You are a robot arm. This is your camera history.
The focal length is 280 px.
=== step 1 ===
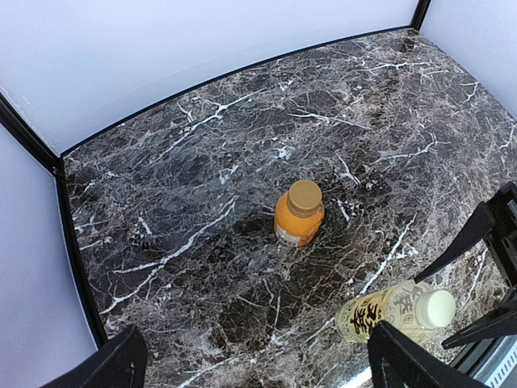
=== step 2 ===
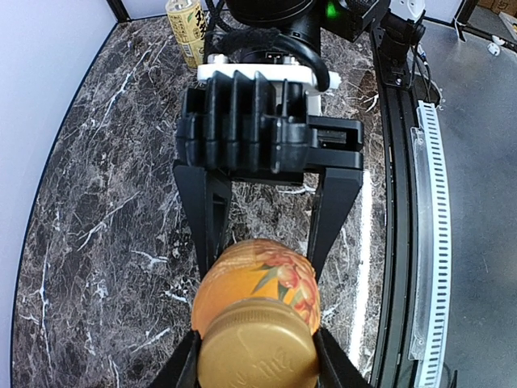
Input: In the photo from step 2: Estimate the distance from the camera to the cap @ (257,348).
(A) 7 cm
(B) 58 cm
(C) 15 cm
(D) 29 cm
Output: (A) 7 cm
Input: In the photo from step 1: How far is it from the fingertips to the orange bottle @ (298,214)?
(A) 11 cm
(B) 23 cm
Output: (B) 23 cm
